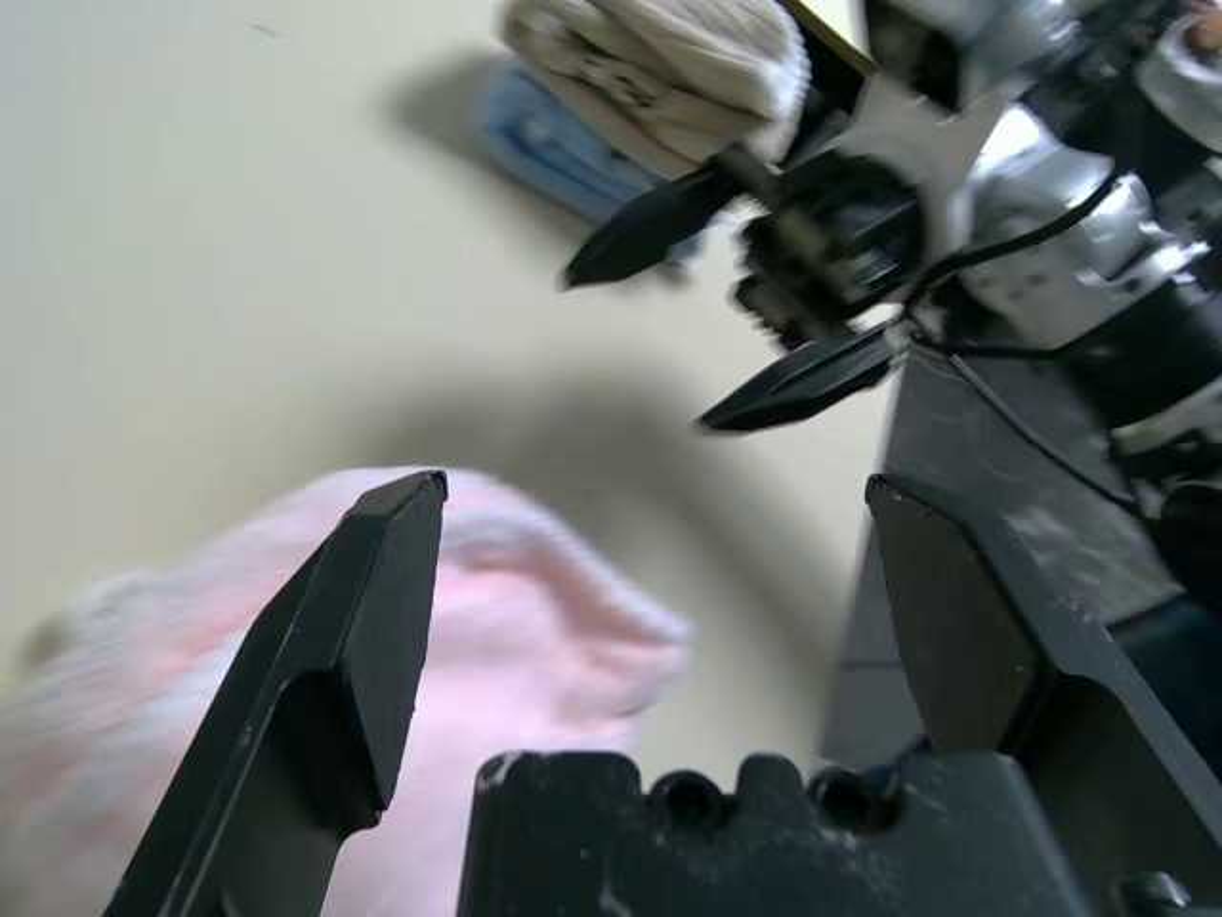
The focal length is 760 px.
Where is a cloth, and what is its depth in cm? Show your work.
Location: (676, 81)
Opposite edges: (548, 89), (804, 89)
Span in the image = 804 - 548 = 256 px
Real span: about 13.9 cm
Depth = focal length * real span / span in the image = 760 * 13.9 / 256 = 41.3 cm
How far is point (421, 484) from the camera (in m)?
0.117
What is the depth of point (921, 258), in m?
0.284
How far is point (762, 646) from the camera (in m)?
0.326
